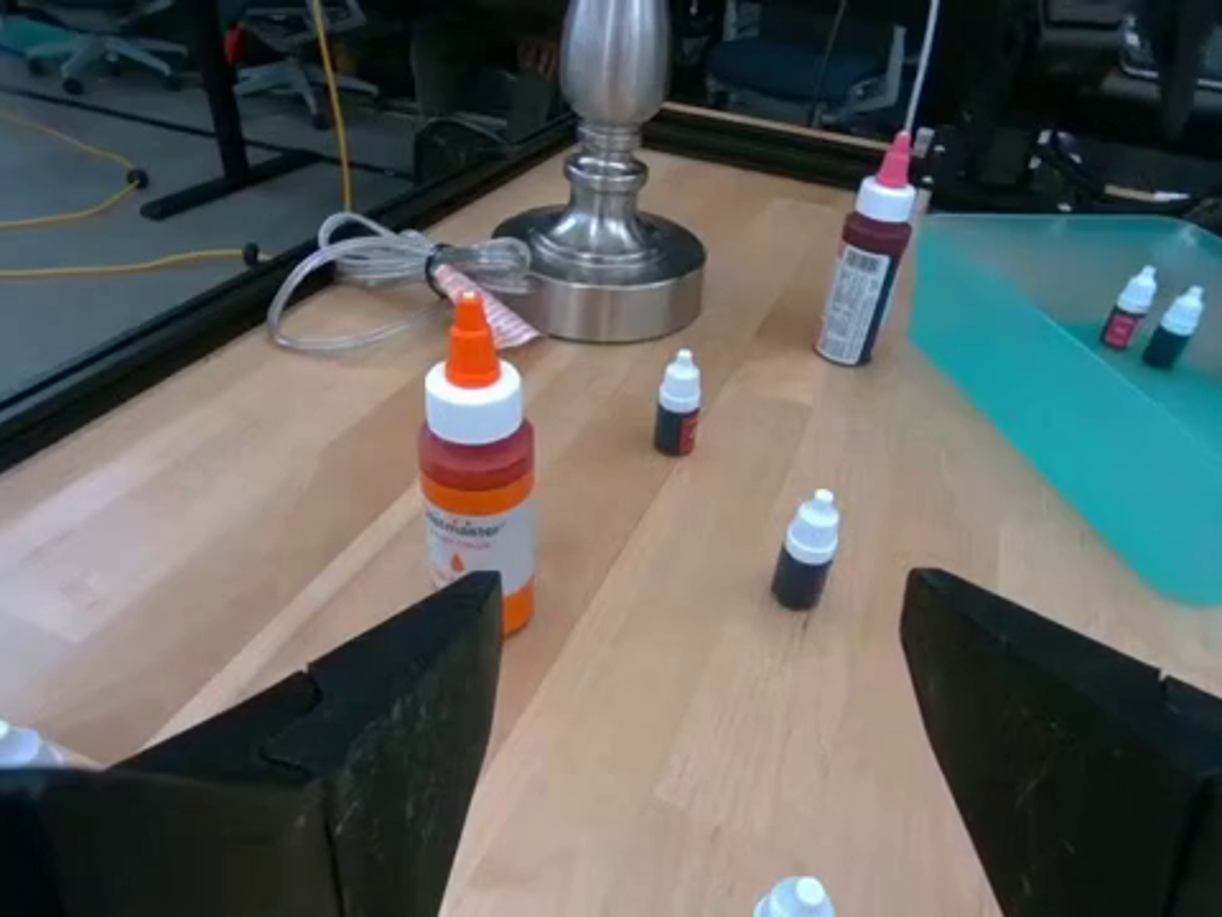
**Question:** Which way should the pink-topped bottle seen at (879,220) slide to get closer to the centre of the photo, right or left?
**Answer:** left

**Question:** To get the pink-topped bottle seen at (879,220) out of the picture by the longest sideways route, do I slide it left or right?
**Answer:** left

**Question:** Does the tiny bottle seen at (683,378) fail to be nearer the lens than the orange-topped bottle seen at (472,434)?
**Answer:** yes

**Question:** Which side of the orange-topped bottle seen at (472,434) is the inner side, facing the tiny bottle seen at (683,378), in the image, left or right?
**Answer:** right

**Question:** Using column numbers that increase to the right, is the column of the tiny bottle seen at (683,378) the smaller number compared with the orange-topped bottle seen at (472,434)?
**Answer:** no

